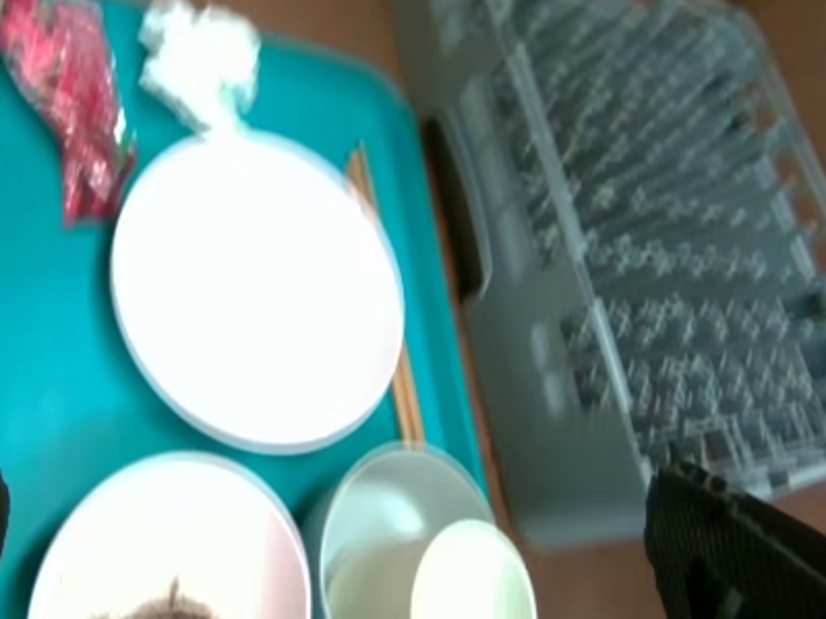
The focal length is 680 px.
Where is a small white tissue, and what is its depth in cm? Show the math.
Position in the image: (199, 69)
Edge pixels: (151, 52), (255, 81)
Size in the image = √((255 - 151)² + (81 - 52)²) = 108 px
Real size ≈ 6.4 cm
Distance from the camera = focal length · real size / size in the image = 680 · 6.4 / 108 = 40.3 cm
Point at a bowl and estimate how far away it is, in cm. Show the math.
Position in the image: (177, 539)
Edge pixels: (56, 535), (297, 535)
Size in the image = 297 - 56 = 241 px
Real size ≈ 10.5 cm
Distance from the camera = focal length · real size / size in the image = 680 · 10.5 / 241 = 29.6 cm
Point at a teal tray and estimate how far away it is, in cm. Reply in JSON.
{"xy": [52, 402], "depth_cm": 31.7}
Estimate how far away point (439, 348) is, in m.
0.46
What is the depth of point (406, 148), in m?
0.51
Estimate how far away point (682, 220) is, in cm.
67.9
